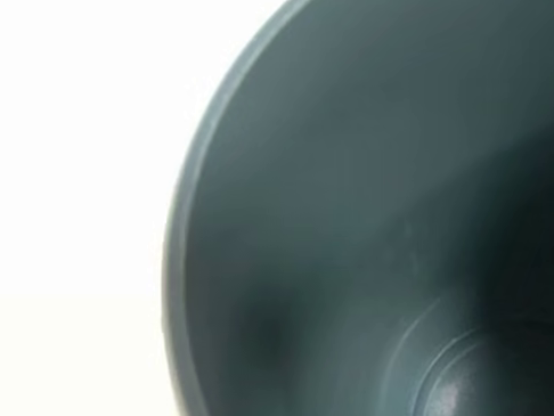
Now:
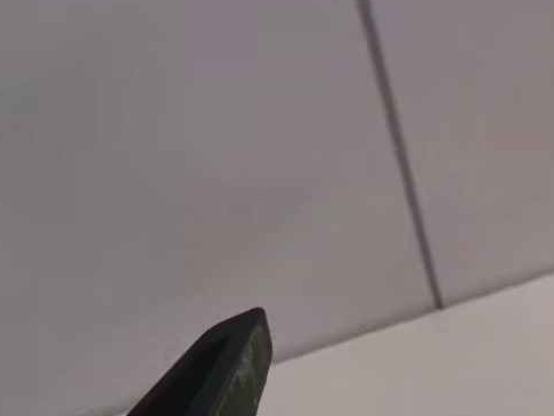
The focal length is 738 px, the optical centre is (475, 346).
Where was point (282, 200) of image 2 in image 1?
out of view
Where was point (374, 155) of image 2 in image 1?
out of view
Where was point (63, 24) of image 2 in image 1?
out of view
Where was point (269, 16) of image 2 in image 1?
out of view
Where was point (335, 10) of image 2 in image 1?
out of view
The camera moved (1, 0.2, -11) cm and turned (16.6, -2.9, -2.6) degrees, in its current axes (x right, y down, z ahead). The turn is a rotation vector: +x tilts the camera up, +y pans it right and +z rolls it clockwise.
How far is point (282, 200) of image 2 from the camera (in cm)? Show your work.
In image 1: out of view, so can't triangulate
Estimated depth ~ 43.6 cm
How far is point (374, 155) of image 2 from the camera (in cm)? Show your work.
In image 1: out of view, so can't triangulate
Estimated depth ~ 43.2 cm
